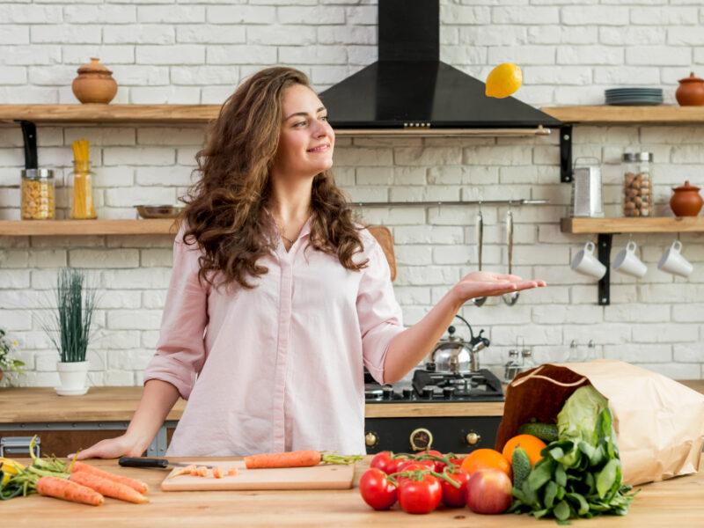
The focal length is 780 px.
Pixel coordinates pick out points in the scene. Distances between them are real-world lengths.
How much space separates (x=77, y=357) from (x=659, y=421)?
2.29 metres

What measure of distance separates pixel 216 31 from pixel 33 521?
246cm

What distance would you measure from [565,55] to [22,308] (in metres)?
2.53

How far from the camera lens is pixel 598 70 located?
131 inches

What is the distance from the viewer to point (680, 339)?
3377 millimetres

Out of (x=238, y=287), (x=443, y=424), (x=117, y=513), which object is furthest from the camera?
(x=443, y=424)

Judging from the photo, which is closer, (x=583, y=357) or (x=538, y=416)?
(x=538, y=416)

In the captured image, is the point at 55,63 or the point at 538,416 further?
the point at 55,63

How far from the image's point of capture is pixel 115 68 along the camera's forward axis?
3281 mm

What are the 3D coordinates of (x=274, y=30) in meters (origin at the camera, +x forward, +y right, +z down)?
(3.29, -0.33, -0.98)

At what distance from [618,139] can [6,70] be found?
2.59m

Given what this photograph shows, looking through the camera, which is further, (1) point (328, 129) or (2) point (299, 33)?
(2) point (299, 33)

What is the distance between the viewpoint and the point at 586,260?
3252mm

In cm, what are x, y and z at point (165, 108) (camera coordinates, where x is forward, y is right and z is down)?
(305, -72, -60)

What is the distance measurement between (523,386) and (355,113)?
5.16ft

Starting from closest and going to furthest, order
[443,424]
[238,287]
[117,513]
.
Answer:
1. [117,513]
2. [238,287]
3. [443,424]

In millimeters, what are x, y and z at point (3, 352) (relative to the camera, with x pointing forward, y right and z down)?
(3154, -1399, 355)

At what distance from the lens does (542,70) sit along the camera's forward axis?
3.33 meters

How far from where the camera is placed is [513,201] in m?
3.34

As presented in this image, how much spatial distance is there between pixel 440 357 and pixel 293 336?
1362 mm

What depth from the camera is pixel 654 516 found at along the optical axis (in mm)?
1261

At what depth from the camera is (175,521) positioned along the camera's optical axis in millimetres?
1245

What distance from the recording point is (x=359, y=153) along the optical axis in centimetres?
334
